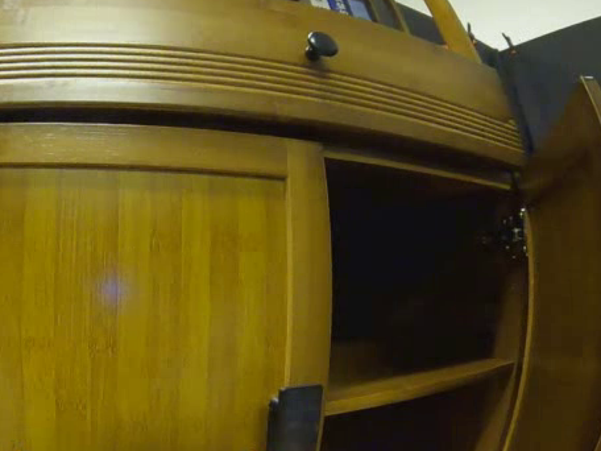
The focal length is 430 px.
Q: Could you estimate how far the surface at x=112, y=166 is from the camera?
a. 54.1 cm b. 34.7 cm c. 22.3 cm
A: c
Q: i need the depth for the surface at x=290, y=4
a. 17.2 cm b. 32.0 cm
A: b
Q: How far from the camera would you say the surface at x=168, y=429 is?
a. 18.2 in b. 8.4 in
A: b
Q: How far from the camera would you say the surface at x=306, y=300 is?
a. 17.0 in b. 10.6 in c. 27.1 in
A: b
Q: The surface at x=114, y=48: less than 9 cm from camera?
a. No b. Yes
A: a
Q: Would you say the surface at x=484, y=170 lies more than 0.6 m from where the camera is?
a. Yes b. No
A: b
